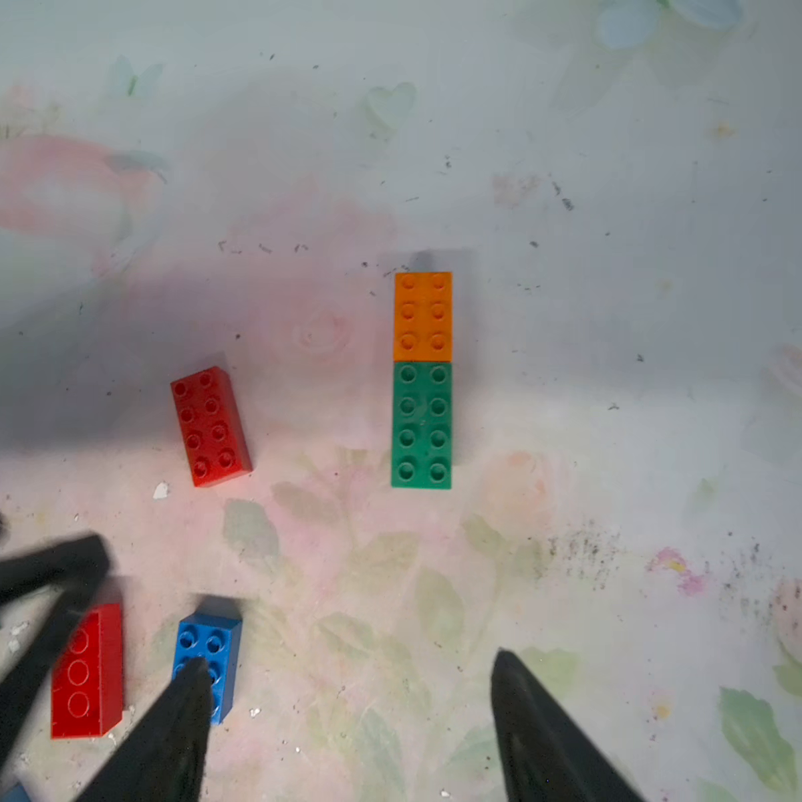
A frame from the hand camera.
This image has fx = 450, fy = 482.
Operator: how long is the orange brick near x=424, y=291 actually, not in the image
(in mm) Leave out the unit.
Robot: 48
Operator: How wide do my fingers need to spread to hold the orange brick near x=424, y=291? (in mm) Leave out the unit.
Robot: 31
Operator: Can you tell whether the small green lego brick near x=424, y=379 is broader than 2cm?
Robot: yes
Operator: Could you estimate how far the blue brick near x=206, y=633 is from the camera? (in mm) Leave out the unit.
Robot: 261
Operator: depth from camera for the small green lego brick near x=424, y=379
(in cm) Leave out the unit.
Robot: 24.8
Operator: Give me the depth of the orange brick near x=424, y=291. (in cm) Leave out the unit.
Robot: 25.5
